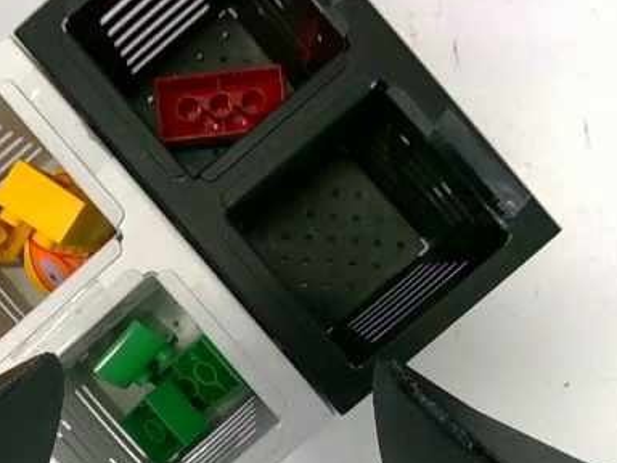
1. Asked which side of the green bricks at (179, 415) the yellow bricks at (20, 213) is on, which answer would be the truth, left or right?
left
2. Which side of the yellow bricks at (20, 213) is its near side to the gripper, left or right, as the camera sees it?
right
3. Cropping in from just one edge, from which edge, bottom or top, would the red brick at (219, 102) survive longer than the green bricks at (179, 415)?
bottom
